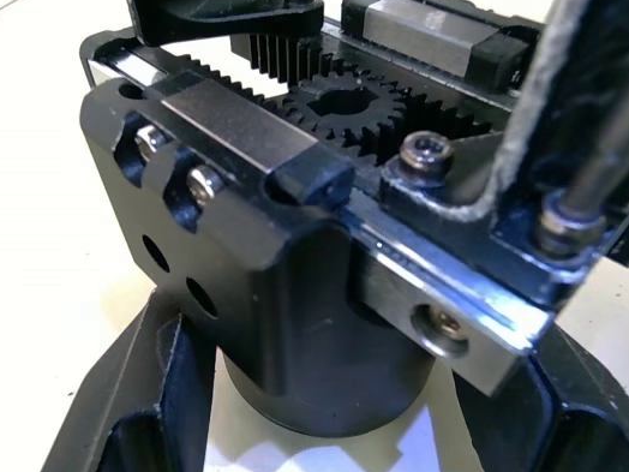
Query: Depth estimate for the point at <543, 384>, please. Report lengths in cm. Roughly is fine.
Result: 6 cm
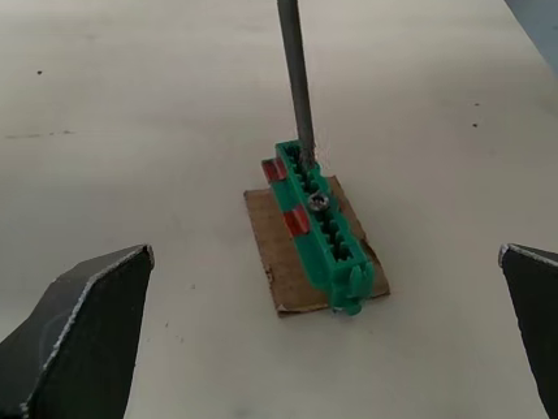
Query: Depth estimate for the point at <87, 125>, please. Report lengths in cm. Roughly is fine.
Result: 17 cm
